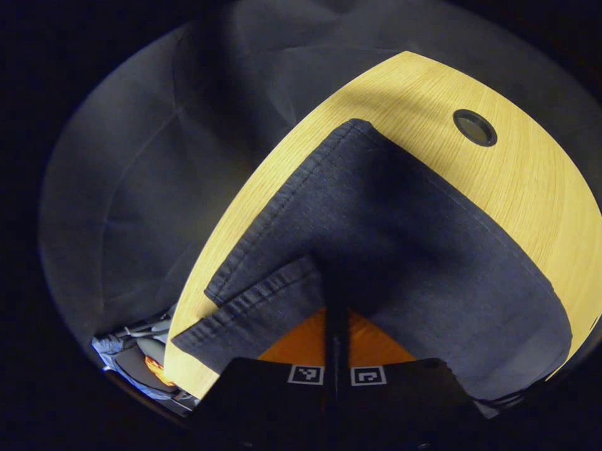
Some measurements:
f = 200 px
<question>Find the real distance, not the image one, between pixel 429,164 and pixel 433,337. Use mm. Digits only.</question>
<answer>174</answer>
<question>Please report the distance between the lens and pixel 235,118. Use mm. Digits only.</question>
<answer>462</answer>
<question>Tell me the distance from the camera to pixel 495,163. Use mm. Digits only.</question>
<answer>123</answer>
<question>From where this photo was taken, how far away is pixel 401,226 (mm)? Digits only.</question>
<answer>140</answer>
<question>If you measured straight from pixel 235,118 to pixel 495,163 with a ruler, what would you get (mm)? Digits only.</question>
<answer>577</answer>
<question>is pixel 496,274 nearer to camera compared to pixel 385,354
True or false?</question>
<answer>False</answer>
<question>How far is pixel 433,337 from me, looking through this camera (mm)? Digits only.</question>
<answer>117</answer>
